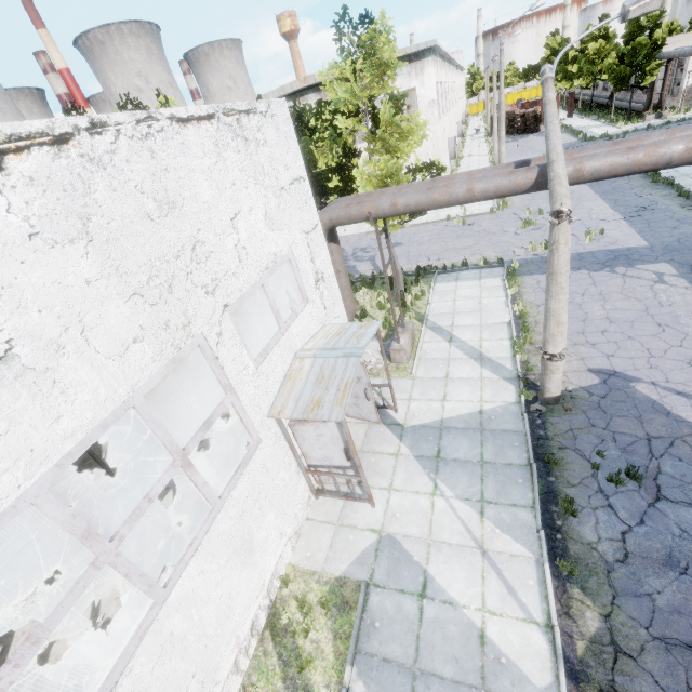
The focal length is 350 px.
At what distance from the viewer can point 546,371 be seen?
8.47 metres

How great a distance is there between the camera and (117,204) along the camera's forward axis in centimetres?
410

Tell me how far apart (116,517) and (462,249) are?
18.6 meters

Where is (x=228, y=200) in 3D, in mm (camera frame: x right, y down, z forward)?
(-2000, -2479, 5898)

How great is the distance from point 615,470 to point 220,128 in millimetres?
9976

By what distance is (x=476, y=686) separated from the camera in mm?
5121

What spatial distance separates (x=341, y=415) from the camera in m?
6.16

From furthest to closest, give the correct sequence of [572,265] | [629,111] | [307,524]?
[629,111] → [572,265] → [307,524]

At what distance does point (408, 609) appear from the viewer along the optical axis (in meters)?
6.10

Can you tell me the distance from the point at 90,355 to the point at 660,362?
1241 cm

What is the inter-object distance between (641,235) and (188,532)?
20460mm

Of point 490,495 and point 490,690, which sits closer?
point 490,690

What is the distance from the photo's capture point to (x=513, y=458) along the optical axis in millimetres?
7969

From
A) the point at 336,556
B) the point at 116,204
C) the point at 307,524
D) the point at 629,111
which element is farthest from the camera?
the point at 629,111

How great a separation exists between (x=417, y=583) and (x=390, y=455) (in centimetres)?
294

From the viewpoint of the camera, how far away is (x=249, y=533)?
20.1 feet

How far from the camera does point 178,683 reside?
185 inches

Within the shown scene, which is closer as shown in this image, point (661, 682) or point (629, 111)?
point (661, 682)

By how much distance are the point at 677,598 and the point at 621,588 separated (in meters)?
0.72

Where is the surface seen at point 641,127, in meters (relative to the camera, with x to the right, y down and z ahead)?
(27.83, -20.61, 32.56)

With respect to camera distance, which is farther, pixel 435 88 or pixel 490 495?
pixel 435 88

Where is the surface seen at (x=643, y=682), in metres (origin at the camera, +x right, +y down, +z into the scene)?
(4.09, 4.63, 4.75)

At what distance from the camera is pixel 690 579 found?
18.1 ft
